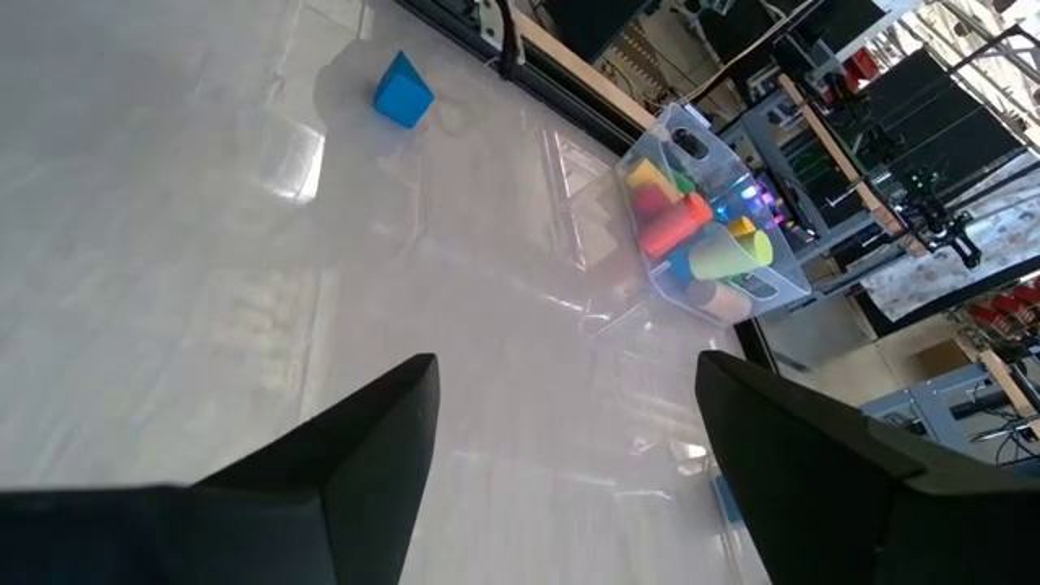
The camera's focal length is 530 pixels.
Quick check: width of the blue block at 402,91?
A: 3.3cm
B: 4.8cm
A: 3.3cm
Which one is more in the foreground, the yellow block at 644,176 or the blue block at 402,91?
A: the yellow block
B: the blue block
B: the blue block
